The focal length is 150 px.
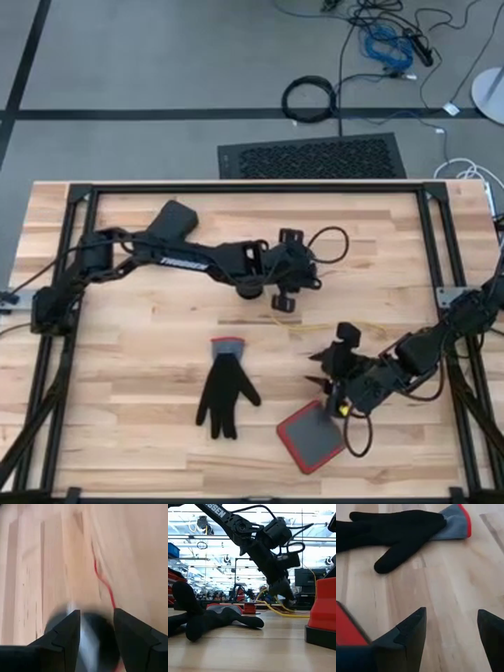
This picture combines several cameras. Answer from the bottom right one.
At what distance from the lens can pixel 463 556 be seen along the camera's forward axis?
21.1 centimetres

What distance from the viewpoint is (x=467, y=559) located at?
0.682 ft

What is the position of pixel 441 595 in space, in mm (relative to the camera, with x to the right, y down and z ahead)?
(26, 9, 182)

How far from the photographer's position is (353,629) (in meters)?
0.153

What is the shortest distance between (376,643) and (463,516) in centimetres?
22.2

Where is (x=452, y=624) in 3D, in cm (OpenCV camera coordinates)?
(3.6, 4.0, 16.1)

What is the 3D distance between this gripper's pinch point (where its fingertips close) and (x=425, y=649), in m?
0.064

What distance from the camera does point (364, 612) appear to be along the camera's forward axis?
182mm

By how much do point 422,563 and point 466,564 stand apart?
0.062 m

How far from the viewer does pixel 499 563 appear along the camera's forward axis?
0.650ft

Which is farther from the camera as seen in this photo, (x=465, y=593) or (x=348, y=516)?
(x=348, y=516)

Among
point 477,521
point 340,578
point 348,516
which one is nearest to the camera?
point 340,578

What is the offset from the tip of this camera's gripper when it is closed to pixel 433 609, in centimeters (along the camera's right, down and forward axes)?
(-0.9, 0.5, 6.7)

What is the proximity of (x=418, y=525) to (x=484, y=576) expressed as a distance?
0.415 ft

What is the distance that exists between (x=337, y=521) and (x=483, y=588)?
0.704 feet

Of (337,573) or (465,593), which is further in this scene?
(337,573)

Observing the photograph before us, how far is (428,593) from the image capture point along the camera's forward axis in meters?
0.186

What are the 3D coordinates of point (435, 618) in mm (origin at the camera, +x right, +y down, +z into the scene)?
(17, 34, 167)

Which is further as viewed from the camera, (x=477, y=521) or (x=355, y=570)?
(x=477, y=521)

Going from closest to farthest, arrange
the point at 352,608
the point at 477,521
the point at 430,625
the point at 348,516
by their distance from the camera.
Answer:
the point at 430,625 → the point at 352,608 → the point at 477,521 → the point at 348,516

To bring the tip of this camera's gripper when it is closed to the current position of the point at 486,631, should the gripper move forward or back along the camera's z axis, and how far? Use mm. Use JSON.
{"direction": "back", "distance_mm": 22}

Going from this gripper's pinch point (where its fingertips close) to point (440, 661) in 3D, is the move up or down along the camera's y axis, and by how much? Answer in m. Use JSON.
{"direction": "down", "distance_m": 0.051}

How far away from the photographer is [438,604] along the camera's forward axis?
0.576 feet

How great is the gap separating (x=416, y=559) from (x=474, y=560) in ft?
0.270

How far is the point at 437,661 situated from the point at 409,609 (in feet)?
0.209

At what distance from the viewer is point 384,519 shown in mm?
251

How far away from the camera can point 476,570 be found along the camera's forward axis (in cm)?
19.6
